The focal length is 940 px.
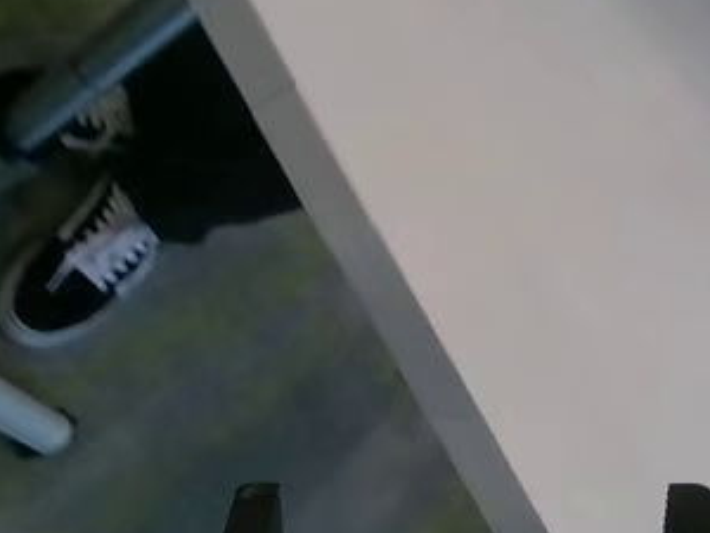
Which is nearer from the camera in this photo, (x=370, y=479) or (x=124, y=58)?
(x=124, y=58)

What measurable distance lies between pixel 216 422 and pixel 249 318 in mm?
150

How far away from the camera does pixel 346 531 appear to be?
122.9cm

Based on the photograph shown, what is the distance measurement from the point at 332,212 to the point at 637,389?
0.12m

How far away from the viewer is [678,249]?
0.32 m

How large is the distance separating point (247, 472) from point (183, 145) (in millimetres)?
436

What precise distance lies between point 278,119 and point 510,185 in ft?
0.25

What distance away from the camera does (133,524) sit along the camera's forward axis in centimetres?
101.7

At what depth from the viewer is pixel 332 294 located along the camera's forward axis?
1340 millimetres

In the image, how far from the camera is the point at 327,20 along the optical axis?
8.56 inches

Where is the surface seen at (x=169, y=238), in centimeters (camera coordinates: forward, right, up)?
(102.2, -19.9, 3.1)

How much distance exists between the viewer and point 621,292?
28.2cm

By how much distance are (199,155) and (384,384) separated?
583 mm

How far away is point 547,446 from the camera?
8.94 inches

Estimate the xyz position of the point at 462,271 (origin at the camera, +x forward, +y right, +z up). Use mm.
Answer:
(225, 26, -1)

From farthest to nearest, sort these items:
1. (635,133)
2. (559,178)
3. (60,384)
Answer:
1. (60,384)
2. (635,133)
3. (559,178)

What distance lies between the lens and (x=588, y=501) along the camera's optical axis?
0.23m

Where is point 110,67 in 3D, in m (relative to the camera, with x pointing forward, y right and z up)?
(0.491, -0.126, 0.103)

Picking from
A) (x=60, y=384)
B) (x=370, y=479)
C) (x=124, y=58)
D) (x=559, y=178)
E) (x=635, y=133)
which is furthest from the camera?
(x=370, y=479)

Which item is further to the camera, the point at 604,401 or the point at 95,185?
the point at 95,185

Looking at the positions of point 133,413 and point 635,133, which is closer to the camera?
point 635,133

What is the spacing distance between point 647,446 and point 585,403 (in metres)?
0.03

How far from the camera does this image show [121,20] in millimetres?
474
